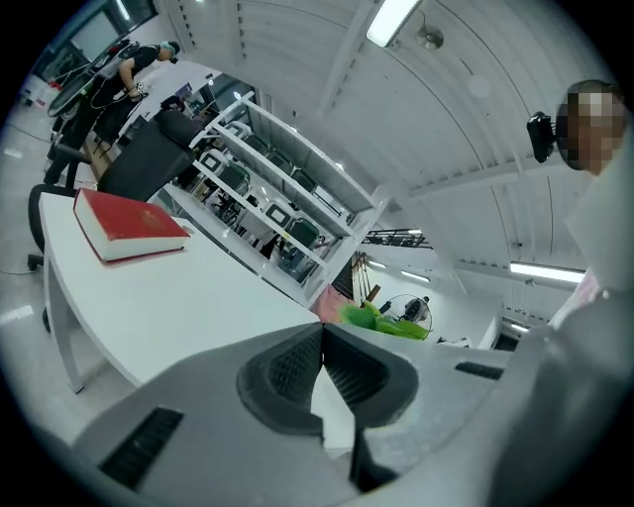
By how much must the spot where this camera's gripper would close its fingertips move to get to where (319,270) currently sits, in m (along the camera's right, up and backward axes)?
(-0.005, -0.203, -1.746)

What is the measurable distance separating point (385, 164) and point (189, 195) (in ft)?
8.888

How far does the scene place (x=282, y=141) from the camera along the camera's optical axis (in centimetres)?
144.6

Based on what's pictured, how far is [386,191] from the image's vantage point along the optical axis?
2047mm

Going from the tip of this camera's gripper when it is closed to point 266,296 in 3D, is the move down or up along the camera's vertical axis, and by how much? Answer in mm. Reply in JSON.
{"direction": "down", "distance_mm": 124}

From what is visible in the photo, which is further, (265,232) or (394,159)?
(265,232)

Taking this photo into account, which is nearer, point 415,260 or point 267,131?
point 267,131

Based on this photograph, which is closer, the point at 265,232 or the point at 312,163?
the point at 312,163

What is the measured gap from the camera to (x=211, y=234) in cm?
112.7

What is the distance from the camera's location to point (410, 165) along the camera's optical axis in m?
1.756

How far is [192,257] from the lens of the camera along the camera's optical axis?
35.5 centimetres

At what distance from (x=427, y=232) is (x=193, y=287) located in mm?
3025

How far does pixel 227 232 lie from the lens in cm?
148.2

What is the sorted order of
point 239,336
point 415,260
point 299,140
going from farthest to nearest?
point 415,260 > point 299,140 > point 239,336

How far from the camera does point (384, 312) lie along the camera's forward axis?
4471mm

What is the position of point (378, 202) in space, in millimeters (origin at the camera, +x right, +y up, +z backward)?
(873, 704, -2054)

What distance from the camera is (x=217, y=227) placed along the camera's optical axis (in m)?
1.373

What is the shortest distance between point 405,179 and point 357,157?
0.841m

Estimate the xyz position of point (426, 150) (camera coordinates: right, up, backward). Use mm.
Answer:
(1304, 1226, -1386)

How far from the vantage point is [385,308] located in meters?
4.531

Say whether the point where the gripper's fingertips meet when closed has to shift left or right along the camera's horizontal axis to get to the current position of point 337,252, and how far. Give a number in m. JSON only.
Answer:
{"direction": "right", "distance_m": 0.214}

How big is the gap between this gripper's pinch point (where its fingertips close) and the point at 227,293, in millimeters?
358

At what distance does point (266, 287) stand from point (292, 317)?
183 millimetres

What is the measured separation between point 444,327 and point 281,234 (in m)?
4.353

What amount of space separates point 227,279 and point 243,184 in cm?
125.1

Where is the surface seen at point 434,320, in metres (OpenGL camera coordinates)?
(3.076, -1.877, -3.209)

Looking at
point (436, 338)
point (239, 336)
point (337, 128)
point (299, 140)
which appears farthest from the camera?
point (436, 338)
